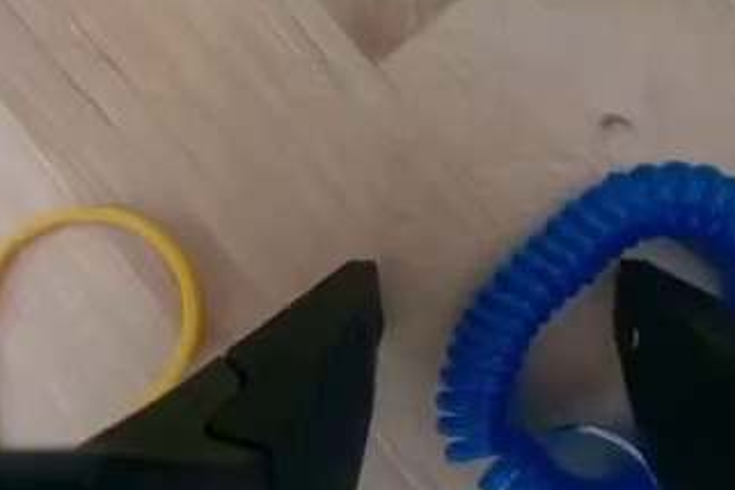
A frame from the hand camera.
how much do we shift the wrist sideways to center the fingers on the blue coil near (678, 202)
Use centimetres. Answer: right 2.2 cm
